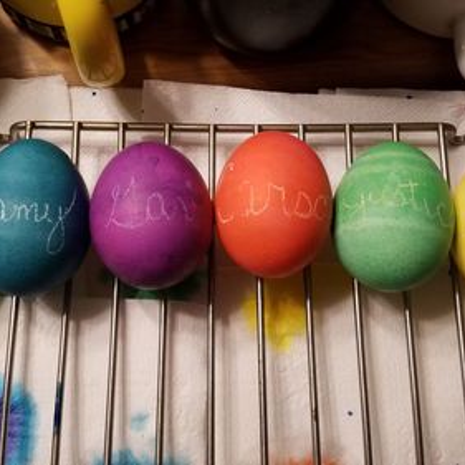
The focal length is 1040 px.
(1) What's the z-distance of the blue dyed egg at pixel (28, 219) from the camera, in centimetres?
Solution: 36.1 centimetres, roughly.
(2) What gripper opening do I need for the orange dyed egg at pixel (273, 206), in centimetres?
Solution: 4.1 centimetres, roughly.
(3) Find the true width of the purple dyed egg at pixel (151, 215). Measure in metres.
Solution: Probably around 0.043 metres.
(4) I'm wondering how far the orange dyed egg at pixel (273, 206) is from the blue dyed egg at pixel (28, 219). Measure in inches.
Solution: The distance is about 3.3 inches.
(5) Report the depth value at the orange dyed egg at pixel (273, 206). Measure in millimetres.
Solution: The orange dyed egg at pixel (273, 206) sits about 363 millimetres away.
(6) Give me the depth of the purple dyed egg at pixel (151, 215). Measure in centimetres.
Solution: Approximately 36.1 centimetres.
